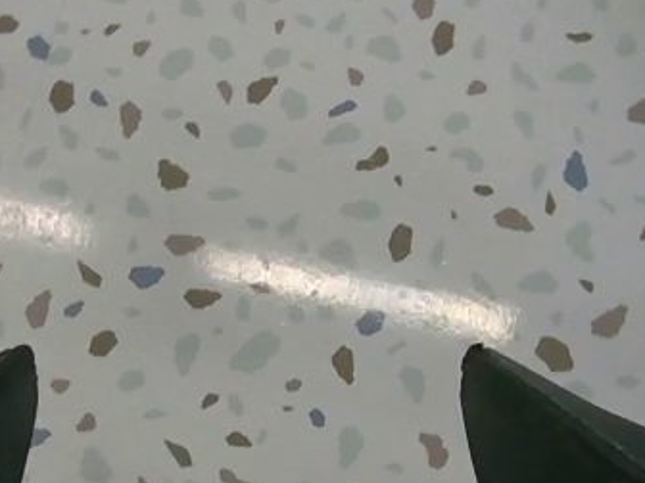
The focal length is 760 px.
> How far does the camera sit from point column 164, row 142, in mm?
411 millimeters.
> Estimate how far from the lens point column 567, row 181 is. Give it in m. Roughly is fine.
0.42 meters.
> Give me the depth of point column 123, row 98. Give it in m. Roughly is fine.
0.41 meters.
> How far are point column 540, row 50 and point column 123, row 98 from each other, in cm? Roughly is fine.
23 centimeters.
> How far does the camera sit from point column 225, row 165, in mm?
410 millimeters.
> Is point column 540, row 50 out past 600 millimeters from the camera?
No.
